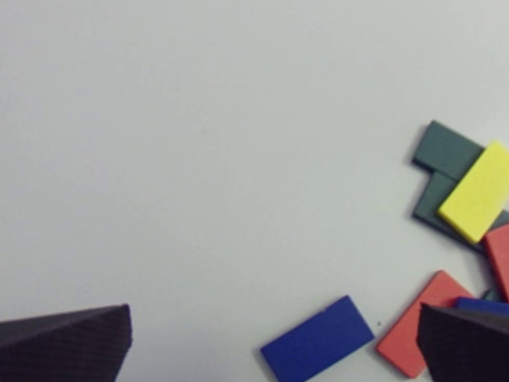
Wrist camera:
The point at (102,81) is 0 cm above the work surface.
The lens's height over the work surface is 19 cm.
